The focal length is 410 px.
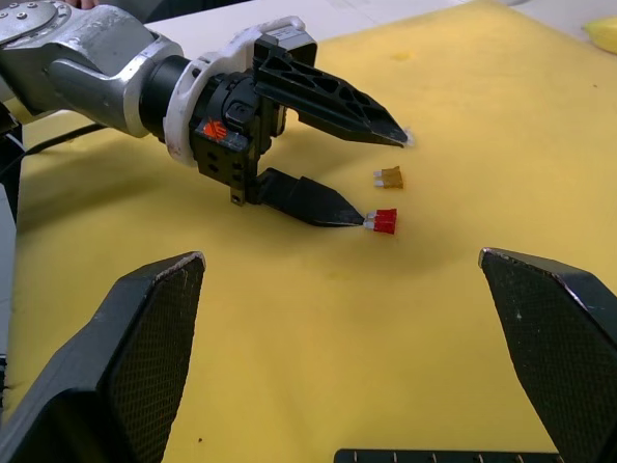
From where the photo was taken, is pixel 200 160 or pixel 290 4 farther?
pixel 290 4

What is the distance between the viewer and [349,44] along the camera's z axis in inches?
16.40

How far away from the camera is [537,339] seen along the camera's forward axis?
0.262 feet

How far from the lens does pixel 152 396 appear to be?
0.230 ft

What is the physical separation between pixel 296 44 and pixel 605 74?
298 millimetres

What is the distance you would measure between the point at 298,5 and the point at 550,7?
11.92 inches

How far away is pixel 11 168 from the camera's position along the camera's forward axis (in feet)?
0.988

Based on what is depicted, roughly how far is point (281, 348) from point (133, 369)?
0.138 m

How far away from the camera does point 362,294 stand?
0.214 m

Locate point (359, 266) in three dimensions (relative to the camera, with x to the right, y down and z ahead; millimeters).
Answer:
(28, 19, 227)

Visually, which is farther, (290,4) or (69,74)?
(290,4)

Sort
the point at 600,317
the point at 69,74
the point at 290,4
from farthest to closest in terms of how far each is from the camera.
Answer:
the point at 290,4
the point at 69,74
the point at 600,317

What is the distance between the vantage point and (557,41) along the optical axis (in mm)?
400

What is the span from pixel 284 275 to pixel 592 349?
17.0cm

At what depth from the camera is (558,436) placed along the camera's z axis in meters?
0.074

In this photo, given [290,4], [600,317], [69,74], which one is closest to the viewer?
[600,317]

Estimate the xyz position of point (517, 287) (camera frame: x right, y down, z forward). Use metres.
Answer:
(0.045, 0.012, 0.088)

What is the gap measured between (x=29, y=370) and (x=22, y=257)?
0.080 metres

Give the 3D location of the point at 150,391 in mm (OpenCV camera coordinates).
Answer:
(-27, 27, 69)

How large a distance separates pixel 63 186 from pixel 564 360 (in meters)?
0.311

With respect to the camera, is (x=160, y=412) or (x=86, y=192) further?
(x=86, y=192)

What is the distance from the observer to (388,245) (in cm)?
23.5

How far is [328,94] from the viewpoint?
0.189 m
